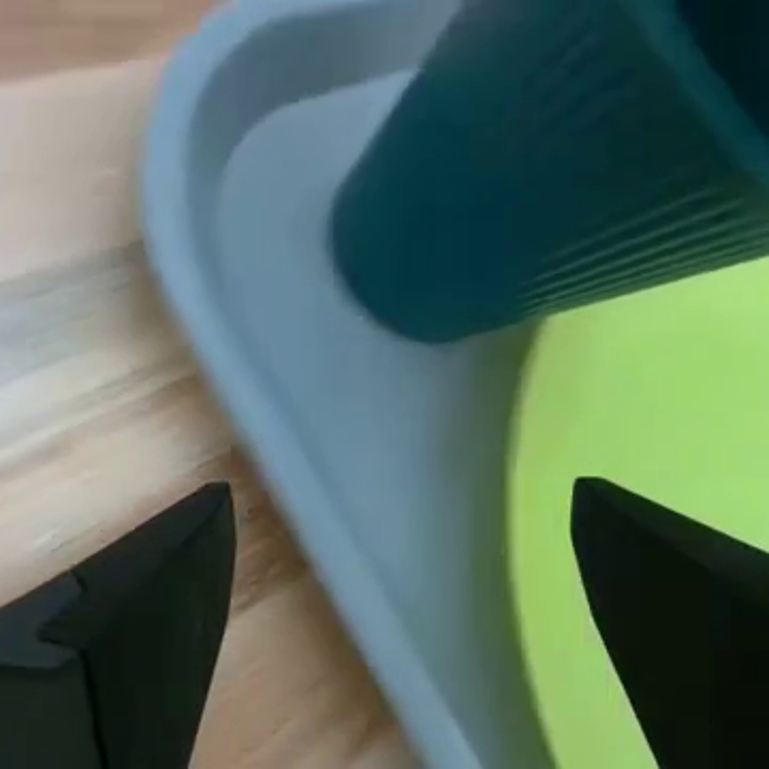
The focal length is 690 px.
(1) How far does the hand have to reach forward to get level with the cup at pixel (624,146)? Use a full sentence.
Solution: The along-axis distance from the fingertips to the cup at pixel (624,146) works out to 1.6 cm.
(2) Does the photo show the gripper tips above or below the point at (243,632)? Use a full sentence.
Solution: The gripper tips appear above the point at (243,632) in the photo.
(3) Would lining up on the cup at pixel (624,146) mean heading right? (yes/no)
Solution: yes
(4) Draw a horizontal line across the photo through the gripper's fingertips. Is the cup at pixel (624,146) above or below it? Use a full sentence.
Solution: In the photo, the cup at pixel (624,146) is above the gripper's fingertips.
